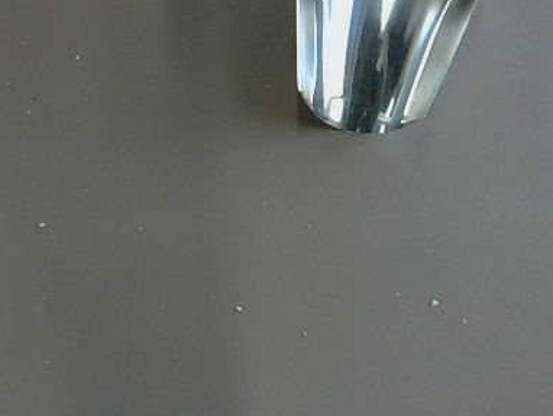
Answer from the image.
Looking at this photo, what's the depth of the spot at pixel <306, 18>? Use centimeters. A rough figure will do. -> 34 cm
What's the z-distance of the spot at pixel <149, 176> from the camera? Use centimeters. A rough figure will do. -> 36 cm
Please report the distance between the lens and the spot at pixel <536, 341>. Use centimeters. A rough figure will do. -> 36 cm
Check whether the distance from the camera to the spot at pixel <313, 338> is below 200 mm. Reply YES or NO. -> NO
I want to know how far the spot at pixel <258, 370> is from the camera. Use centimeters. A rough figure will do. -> 36 cm
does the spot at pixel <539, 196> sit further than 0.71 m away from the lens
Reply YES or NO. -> NO
